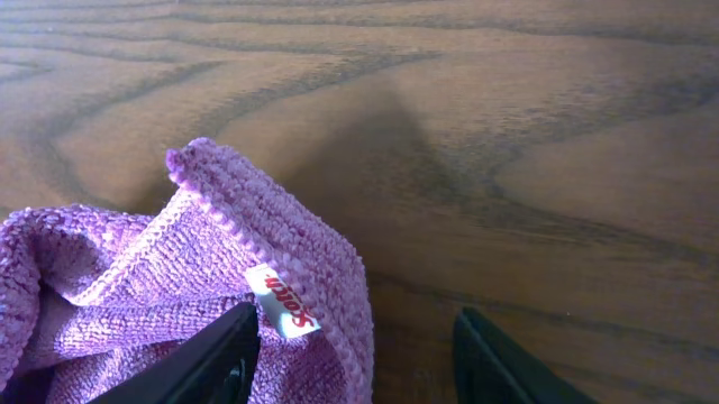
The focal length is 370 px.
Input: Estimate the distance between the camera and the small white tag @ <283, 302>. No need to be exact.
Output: Roughly 9 cm
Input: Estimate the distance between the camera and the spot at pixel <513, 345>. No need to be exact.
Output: Roughly 7 cm
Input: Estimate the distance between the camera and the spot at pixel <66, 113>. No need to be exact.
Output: Roughly 18 cm
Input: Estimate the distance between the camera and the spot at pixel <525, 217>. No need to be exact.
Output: Roughly 10 cm
